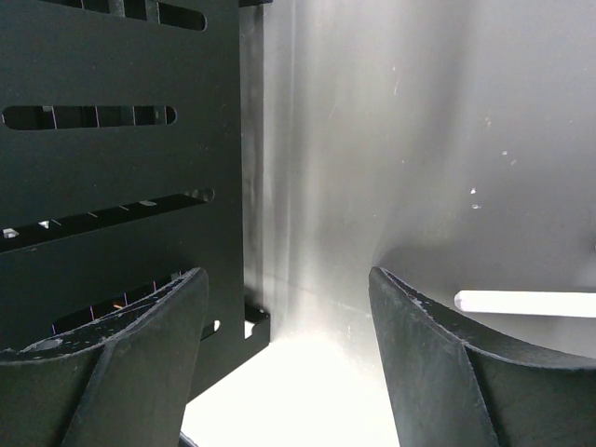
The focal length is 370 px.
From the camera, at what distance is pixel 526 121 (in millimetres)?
106

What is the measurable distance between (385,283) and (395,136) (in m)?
0.053

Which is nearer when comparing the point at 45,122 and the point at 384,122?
the point at 45,122

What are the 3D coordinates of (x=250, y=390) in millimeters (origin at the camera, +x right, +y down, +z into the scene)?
(-30, 105, 231)

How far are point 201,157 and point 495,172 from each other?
0.339 feet

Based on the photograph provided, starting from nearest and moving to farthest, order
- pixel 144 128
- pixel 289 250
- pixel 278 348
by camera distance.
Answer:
pixel 144 128 < pixel 289 250 < pixel 278 348

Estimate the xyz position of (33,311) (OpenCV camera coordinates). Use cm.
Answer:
(-7.7, 2.5, 10.5)

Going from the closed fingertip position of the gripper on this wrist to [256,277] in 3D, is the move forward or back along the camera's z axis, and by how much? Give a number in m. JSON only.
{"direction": "forward", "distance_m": 0.050}

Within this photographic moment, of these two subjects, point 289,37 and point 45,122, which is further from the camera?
point 289,37

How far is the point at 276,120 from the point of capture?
0.540 ft

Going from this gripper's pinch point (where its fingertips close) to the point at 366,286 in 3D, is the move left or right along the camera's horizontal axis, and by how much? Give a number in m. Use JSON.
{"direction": "right", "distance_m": 0.033}

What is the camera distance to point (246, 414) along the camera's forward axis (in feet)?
0.795

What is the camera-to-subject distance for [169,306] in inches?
3.94

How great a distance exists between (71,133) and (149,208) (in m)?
0.038

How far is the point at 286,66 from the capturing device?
15.4 cm

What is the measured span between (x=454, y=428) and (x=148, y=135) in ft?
0.388

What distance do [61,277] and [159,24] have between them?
3.33 inches

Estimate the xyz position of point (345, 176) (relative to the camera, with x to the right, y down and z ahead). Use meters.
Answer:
(0.019, -0.021, 0.149)

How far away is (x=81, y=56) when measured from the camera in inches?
3.96

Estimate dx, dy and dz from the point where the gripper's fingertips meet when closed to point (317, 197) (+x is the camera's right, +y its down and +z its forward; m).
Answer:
(0.012, -0.033, 0.012)

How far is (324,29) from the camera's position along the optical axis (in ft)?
0.456

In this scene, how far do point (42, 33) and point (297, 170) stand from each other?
0.100 metres

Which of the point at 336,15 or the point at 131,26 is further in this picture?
the point at 336,15

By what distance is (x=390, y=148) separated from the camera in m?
0.134

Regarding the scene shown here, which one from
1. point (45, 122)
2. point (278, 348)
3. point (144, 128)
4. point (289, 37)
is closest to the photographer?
point (45, 122)

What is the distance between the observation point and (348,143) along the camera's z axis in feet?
0.475

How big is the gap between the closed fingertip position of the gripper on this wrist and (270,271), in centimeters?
4.4
